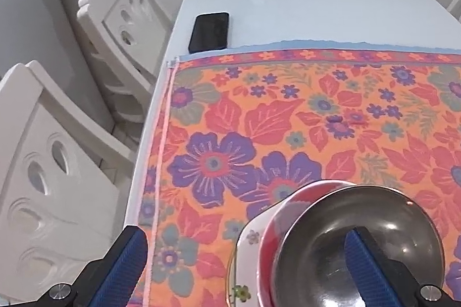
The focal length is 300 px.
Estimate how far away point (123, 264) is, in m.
0.094
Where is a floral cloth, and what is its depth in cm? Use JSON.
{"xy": [345, 126], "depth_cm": 41.5}
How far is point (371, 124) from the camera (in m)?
0.414
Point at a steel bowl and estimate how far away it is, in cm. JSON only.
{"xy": [317, 271], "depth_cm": 18.4}
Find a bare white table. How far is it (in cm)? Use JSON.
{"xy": [321, 2], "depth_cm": 70.5}
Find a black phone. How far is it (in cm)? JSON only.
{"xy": [210, 31], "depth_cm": 61.4}
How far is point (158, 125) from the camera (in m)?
0.444
